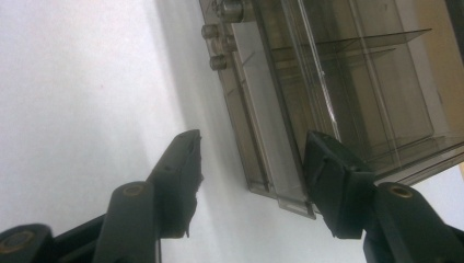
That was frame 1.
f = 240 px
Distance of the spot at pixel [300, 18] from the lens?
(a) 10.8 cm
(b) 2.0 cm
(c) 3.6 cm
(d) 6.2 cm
a
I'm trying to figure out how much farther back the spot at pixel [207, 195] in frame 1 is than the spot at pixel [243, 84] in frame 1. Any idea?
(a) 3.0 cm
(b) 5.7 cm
a
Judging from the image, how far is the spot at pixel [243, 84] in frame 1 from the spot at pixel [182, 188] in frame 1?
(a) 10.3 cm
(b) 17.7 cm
a
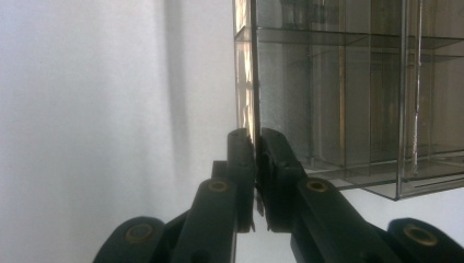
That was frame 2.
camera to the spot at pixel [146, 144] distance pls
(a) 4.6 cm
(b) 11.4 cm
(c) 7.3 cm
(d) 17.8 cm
d
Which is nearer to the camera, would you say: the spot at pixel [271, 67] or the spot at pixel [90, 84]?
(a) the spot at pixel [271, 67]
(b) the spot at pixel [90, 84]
b
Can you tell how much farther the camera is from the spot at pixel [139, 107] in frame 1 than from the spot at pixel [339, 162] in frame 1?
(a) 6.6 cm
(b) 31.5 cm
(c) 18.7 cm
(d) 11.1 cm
d
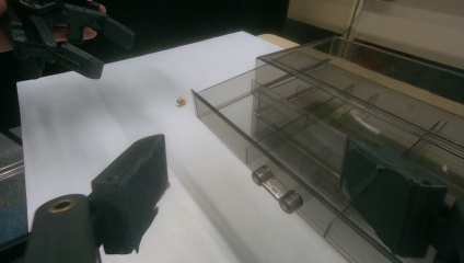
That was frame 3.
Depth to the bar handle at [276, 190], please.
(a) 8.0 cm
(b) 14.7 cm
b
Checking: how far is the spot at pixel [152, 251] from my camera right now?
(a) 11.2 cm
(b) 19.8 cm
b
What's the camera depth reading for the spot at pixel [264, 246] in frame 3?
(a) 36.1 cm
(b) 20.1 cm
b
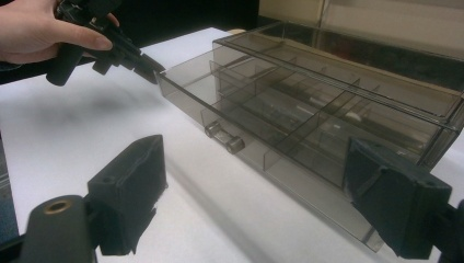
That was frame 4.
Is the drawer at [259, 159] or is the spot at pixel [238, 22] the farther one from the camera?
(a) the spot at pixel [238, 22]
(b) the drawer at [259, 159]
a
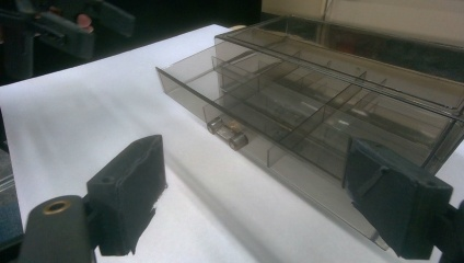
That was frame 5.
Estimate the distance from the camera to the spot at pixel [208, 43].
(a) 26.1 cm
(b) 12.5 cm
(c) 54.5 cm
c
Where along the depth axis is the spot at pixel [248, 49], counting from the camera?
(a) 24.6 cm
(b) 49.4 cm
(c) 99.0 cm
a
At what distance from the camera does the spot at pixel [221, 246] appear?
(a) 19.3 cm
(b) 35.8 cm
a
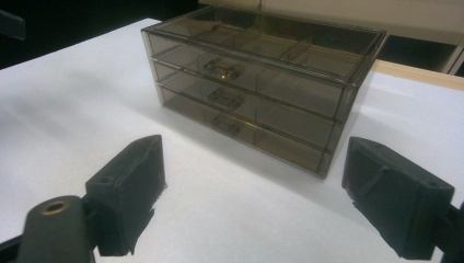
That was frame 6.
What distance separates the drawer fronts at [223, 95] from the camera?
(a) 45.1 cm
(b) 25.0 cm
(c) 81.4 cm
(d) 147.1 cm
b
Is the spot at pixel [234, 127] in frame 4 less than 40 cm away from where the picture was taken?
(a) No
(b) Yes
b
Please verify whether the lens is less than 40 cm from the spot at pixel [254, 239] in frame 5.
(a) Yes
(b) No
a
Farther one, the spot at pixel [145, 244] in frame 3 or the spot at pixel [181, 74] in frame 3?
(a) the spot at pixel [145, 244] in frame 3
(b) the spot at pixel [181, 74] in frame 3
b
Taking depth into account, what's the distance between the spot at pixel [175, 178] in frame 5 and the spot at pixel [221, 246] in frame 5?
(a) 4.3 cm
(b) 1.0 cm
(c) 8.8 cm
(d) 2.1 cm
c
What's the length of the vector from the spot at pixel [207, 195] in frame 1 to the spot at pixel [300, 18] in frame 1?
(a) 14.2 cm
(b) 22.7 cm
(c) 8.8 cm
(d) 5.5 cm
a
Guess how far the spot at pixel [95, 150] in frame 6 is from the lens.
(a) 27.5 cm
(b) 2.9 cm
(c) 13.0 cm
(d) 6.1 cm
a
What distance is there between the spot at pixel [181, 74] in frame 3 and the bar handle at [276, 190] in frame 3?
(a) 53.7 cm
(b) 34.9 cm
b
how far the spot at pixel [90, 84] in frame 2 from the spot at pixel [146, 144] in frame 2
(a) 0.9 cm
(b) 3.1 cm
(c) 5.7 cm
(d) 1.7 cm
c
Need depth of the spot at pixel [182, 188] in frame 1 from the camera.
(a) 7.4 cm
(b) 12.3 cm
a
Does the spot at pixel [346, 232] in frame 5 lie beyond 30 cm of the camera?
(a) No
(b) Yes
a
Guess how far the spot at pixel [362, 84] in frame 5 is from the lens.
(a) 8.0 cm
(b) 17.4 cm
b
